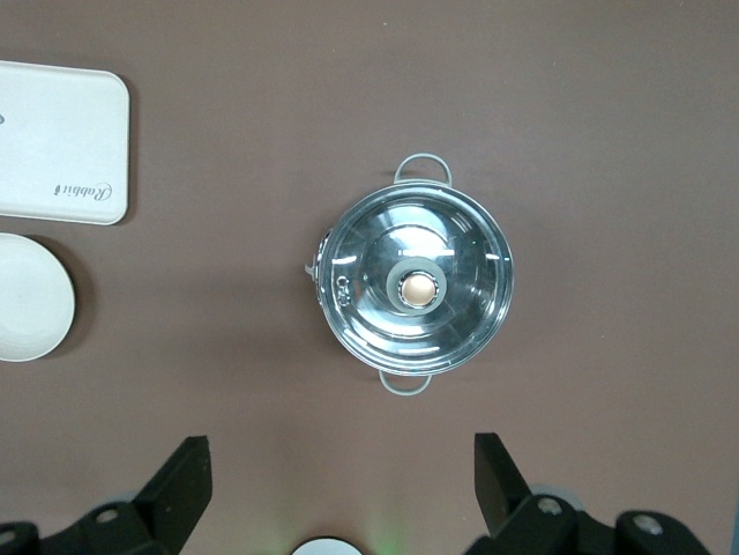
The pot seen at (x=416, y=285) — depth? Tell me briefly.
Maybe 507 mm.
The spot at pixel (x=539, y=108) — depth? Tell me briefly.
Maybe 644 mm.
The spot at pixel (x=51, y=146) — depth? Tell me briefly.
Maybe 657 mm.
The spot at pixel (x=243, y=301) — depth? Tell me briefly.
Maybe 694 mm.
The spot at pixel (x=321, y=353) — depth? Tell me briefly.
Maybe 705 mm.
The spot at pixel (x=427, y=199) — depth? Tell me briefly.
Maybe 556 mm.
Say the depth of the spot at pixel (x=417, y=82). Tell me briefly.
About 641 mm.
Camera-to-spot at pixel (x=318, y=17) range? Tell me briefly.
It's 629 mm away.
